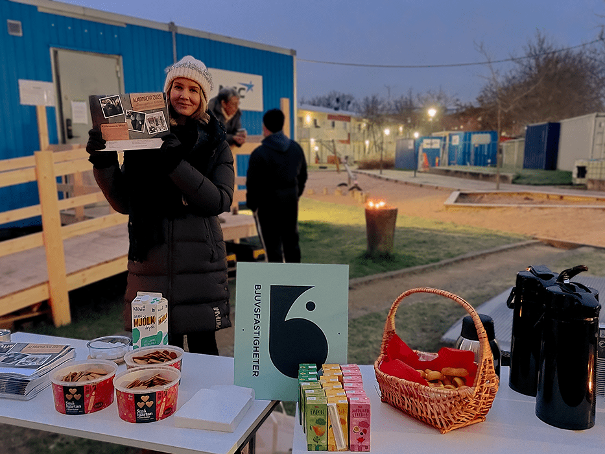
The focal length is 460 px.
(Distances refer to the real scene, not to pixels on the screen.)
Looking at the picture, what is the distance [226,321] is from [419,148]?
26797mm

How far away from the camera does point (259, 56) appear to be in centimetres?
1013

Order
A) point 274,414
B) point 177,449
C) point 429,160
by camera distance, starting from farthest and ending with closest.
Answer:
point 429,160 > point 274,414 > point 177,449

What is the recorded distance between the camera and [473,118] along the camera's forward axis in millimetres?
37827

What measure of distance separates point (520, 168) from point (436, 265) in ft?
68.1

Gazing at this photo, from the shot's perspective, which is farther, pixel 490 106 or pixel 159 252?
pixel 490 106

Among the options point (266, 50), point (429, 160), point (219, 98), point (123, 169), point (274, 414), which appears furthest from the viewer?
point (429, 160)

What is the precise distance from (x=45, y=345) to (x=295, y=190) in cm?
316

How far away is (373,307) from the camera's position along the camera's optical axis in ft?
16.3

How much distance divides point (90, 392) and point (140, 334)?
0.26 m

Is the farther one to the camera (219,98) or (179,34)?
(179,34)

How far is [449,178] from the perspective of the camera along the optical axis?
889 inches

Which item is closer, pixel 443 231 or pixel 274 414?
pixel 274 414

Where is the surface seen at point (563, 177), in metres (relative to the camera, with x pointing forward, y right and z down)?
(18.60, 10.61, -2.02)

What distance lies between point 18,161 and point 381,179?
18.6 meters

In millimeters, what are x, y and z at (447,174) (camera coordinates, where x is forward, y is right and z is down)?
(24798, 7865, -2861)

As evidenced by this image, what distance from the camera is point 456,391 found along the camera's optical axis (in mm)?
1213

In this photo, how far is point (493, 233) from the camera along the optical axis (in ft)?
29.6

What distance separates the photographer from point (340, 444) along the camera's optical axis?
46.6 inches

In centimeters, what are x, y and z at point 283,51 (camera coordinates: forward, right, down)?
(1060, -43, -405)

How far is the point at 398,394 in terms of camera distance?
1.34 meters

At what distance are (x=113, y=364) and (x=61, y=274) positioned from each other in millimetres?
3267

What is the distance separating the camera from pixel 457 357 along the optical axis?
4.66ft
